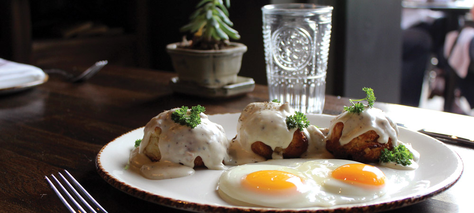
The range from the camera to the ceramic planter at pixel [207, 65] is 83.3cm.
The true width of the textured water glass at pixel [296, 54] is 7.1cm.
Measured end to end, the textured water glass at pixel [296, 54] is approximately 12.3cm.
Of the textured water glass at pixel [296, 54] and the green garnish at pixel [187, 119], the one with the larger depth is the textured water glass.
